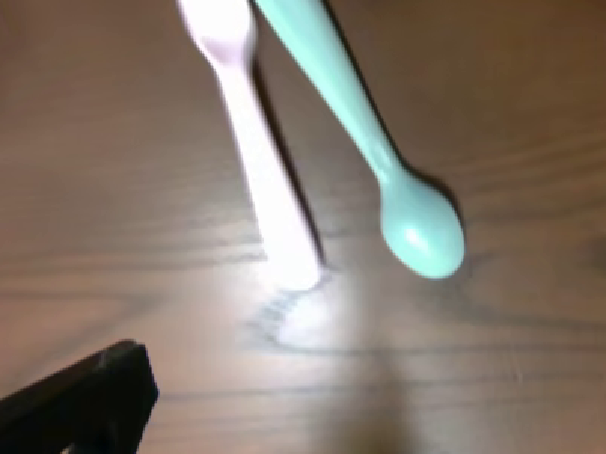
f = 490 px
sideways alignment to the pale green spoon = right by 18 mm
gripper advance to level with the pale green spoon = 123 mm
